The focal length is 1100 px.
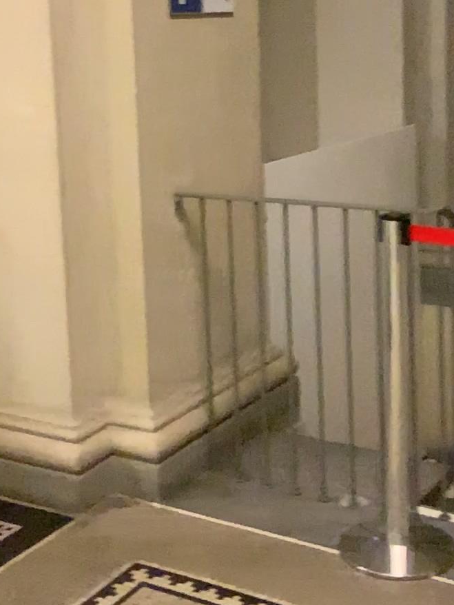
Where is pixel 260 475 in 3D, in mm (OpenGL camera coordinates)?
(119, -593, -3894)

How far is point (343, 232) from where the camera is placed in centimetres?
342

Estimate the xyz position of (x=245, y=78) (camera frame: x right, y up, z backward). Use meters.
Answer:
(0.07, 0.86, -4.13)

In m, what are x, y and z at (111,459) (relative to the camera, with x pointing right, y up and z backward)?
(-0.39, -0.53, -3.82)

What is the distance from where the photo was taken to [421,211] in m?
3.35

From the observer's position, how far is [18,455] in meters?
3.84

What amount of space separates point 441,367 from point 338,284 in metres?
0.46

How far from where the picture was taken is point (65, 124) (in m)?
3.49

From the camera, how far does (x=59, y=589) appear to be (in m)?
3.20

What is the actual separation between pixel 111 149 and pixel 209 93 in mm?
582

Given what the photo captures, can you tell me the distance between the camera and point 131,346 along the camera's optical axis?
3758 millimetres

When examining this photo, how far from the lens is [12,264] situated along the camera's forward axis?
369 cm

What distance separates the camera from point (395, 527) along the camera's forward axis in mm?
3296

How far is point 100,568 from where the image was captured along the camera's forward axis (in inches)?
130
